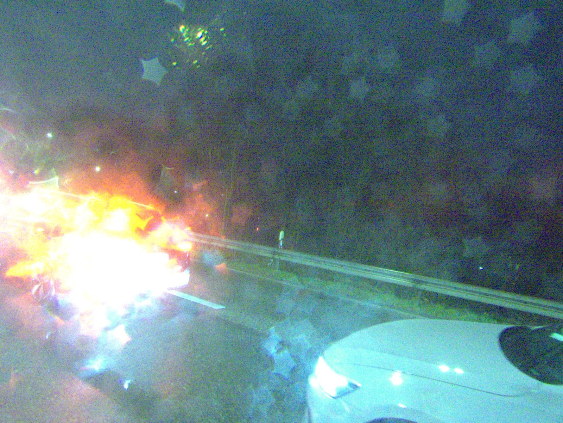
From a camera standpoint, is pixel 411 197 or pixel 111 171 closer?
pixel 411 197

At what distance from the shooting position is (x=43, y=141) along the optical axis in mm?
34342

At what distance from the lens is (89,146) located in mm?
34455

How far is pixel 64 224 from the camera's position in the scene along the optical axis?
4675 mm

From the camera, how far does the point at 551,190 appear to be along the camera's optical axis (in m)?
12.9

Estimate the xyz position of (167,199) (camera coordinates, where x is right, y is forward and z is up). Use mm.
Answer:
(-5980, 18558, 589)

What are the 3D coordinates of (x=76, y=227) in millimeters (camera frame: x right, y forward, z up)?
(-2581, 4487, -194)

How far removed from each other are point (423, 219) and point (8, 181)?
4870cm

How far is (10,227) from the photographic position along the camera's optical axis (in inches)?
204

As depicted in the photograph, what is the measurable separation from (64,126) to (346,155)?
3181 centimetres

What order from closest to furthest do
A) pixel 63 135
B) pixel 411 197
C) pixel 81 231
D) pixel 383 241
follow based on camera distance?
pixel 81 231 < pixel 383 241 < pixel 411 197 < pixel 63 135

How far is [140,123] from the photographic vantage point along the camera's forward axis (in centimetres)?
3887

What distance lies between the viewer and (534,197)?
43.2 feet

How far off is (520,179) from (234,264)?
11.2 meters

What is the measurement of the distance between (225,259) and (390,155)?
7716mm

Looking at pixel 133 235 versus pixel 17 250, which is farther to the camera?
pixel 17 250

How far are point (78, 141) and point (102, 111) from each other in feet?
12.0

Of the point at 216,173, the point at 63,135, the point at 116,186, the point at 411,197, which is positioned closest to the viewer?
the point at 411,197

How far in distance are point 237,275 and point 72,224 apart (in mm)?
5744

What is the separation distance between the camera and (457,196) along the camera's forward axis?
14.8 metres

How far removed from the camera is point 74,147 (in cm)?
3353

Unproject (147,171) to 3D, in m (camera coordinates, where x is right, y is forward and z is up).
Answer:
(-8.31, 22.02, 2.39)
